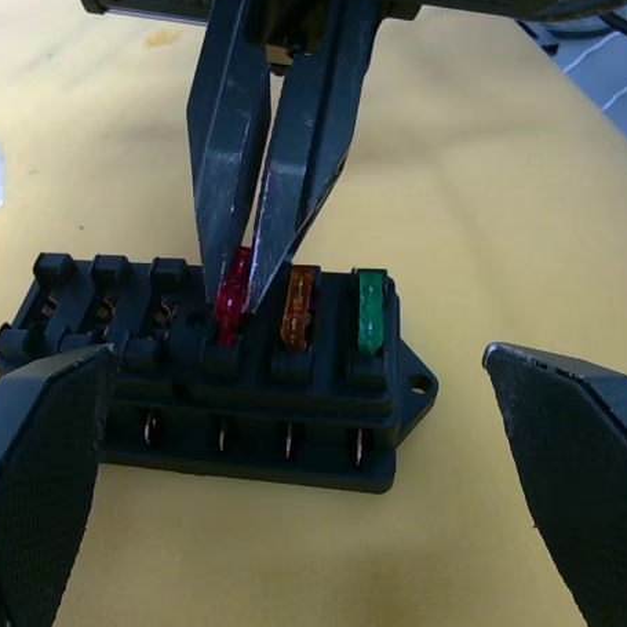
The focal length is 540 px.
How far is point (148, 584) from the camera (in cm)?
11.4
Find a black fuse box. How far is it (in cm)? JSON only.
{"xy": [207, 389], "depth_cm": 11.9}
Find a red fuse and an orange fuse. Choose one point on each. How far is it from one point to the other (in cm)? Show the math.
Red fuse: pixel (232, 294), depth ≈ 11.5 cm
Orange fuse: pixel (296, 305), depth ≈ 11.9 cm
Gap in the image plane ≈ 1.4 cm
Depth gap = 11.9 − 11.5 = 0.4 cm
Total distance = √(gap in the image plane² + depth gap²) = √(1.4² + 0.4²) = 1.5 cm
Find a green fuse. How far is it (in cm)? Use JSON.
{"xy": [368, 310], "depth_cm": 11.7}
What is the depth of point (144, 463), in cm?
13.2
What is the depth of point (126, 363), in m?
0.122
